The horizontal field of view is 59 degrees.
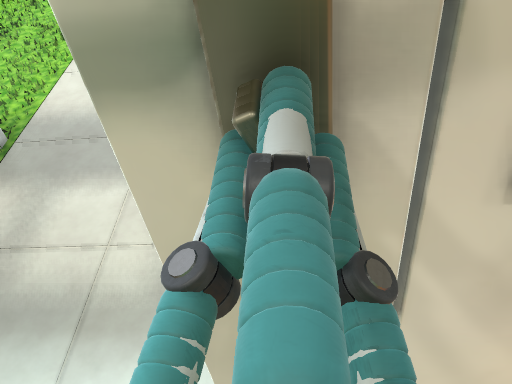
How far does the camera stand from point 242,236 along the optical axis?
0.111m

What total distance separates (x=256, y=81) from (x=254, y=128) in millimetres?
17

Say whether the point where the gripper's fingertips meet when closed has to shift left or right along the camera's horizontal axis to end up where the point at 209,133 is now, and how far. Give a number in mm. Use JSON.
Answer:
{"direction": "left", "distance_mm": 24}

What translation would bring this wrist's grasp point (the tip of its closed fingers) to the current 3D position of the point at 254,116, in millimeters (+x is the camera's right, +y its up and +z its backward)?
(-8, 8, 10)

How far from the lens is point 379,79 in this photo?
5.62 inches

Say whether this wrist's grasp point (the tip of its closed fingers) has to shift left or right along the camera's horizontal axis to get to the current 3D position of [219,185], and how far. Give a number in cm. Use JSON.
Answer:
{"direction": "left", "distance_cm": 1.8}

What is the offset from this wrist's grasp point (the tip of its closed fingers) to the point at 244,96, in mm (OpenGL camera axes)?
(-11, 15, 4)

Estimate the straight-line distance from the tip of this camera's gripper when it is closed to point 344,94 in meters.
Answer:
0.034

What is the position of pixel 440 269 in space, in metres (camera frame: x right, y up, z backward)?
(0.085, -0.036, -0.209)

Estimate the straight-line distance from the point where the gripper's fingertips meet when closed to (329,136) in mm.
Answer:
16

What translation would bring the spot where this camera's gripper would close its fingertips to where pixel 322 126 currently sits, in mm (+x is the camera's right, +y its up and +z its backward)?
(14, 10, -19)

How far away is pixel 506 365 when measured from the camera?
270 millimetres

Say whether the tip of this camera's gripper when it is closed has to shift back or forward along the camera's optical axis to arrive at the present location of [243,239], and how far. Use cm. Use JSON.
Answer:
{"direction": "back", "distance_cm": 2.0}

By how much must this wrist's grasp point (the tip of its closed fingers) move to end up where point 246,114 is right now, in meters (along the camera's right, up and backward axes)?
(-0.010, 0.009, 0.010)

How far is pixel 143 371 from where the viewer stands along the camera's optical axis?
92mm

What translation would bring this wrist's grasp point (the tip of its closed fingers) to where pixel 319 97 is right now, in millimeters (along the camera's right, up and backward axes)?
(12, 18, -11)

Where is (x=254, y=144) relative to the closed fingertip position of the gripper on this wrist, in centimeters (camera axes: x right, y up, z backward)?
(-0.8, 0.1, 0.4)

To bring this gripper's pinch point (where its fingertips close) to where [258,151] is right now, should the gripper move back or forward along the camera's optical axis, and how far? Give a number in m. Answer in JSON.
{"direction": "back", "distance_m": 0.028}
